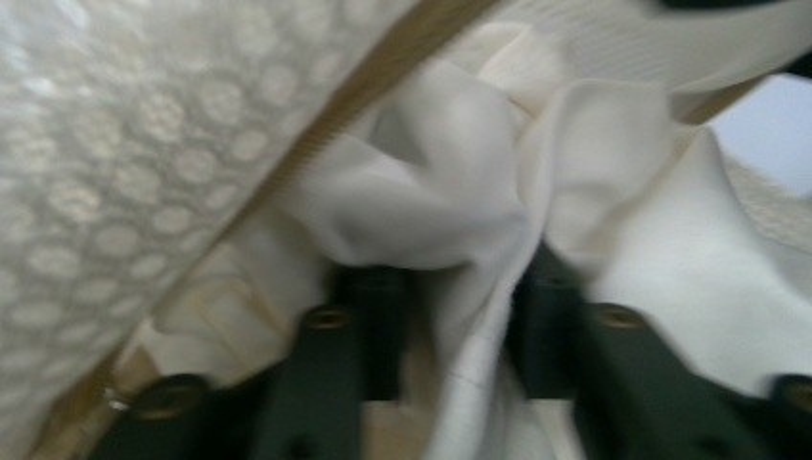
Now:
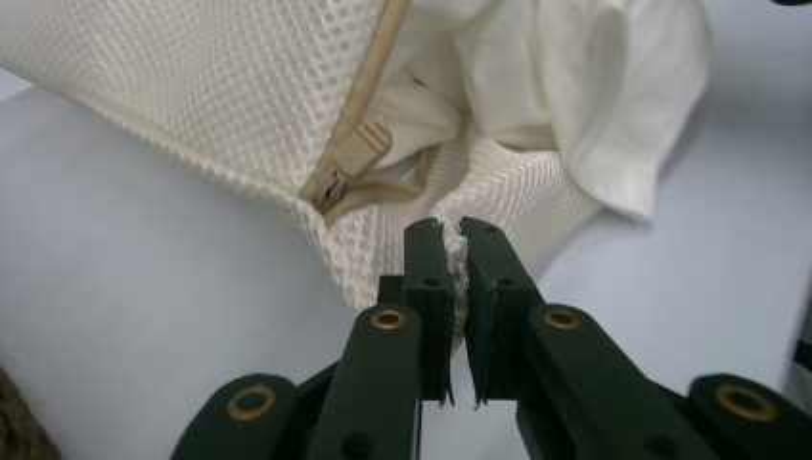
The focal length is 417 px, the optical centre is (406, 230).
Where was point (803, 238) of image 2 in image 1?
out of view
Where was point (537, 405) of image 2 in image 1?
on the gripper
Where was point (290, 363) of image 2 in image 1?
out of view
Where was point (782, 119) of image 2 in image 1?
out of view
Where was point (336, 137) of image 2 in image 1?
moved
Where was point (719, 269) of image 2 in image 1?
out of view
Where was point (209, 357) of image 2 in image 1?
out of view
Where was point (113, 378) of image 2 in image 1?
out of view
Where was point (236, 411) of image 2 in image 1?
on the gripper
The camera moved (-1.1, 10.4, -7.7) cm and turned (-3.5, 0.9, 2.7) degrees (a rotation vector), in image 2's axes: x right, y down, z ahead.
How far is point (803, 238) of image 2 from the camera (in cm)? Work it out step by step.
Match in image 1: out of view, so can't triangulate
Estimated depth: about 16.6 cm
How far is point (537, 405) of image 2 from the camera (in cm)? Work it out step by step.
Match in image 1: it moves with the camera, so can't triangulate
Estimated depth: about 6.9 cm
